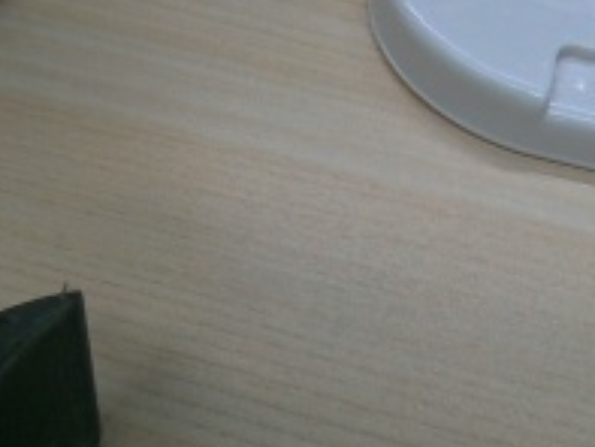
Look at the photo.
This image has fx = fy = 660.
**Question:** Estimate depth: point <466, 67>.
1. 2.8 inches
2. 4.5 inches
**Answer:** 2.

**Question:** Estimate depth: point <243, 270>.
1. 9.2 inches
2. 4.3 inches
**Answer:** 2.

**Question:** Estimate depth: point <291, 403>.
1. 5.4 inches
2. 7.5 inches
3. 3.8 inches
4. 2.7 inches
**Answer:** 3.

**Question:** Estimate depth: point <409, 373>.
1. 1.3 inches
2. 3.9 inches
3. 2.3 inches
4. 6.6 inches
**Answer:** 2.

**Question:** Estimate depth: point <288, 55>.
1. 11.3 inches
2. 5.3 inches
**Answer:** 2.

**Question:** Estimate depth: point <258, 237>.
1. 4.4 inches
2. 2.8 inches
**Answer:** 1.

